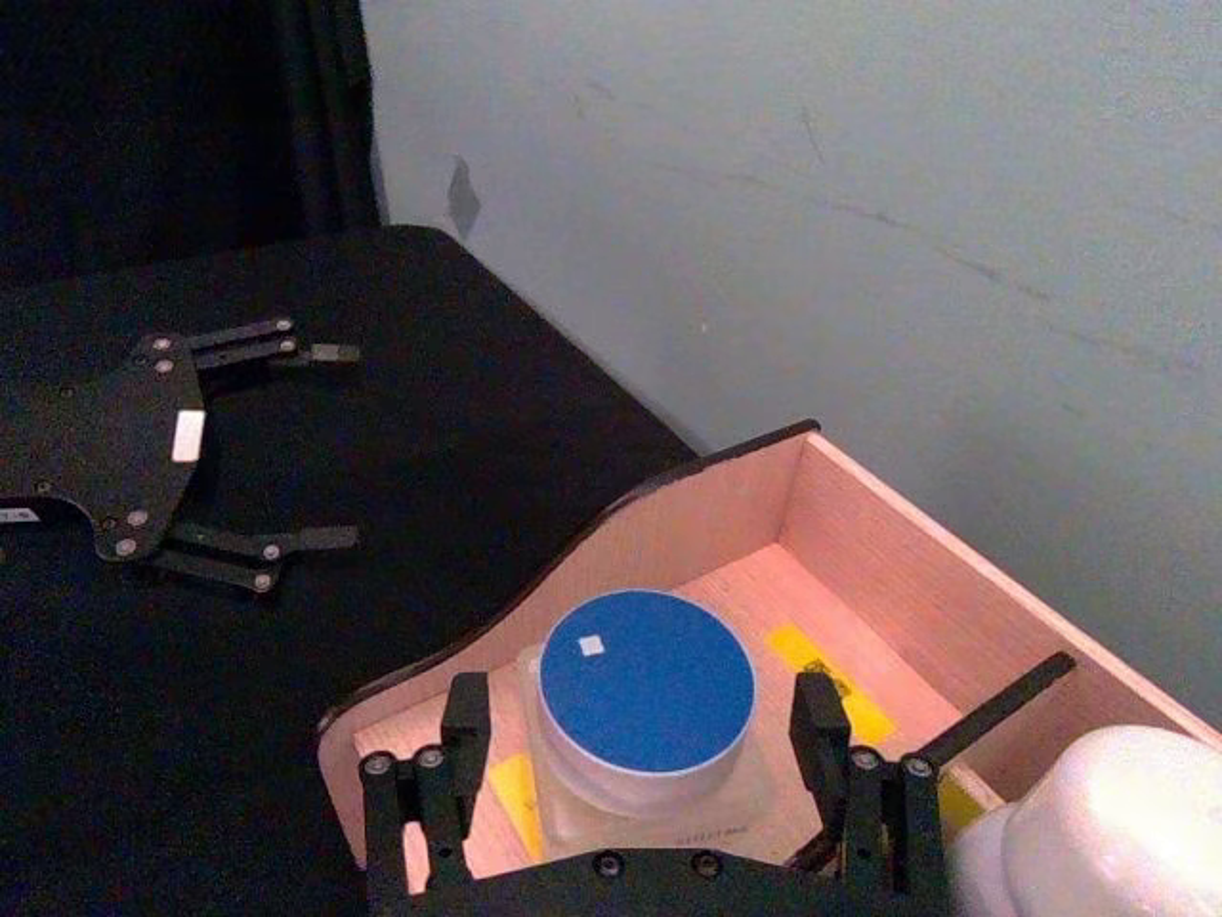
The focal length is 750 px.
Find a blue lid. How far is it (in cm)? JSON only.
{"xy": [646, 679], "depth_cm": 18.2}
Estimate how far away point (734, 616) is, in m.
0.272
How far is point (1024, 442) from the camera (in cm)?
29.9
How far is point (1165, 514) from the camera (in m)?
0.263
